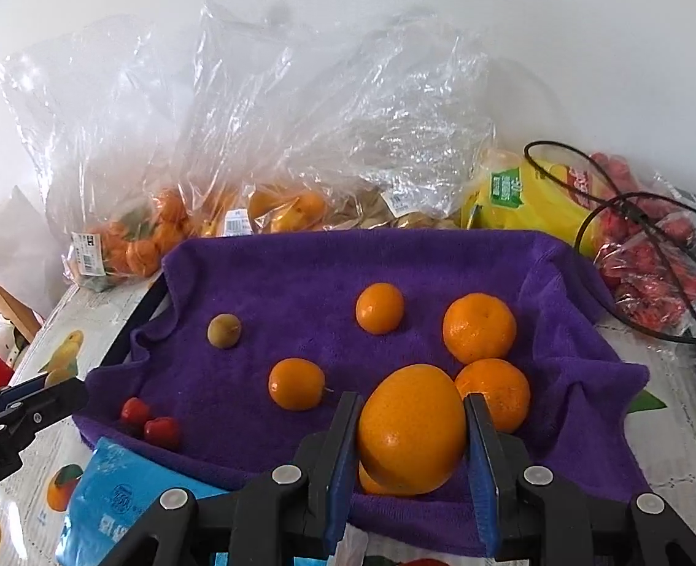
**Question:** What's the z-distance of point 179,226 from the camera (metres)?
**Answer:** 0.418 m

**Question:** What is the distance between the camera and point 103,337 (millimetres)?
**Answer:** 332 mm

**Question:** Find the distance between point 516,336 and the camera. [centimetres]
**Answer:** 22.2 cm

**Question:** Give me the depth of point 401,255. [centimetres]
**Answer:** 29.6 cm

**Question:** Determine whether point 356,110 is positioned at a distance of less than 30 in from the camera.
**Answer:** Yes

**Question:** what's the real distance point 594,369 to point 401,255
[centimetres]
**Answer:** 17.3 cm

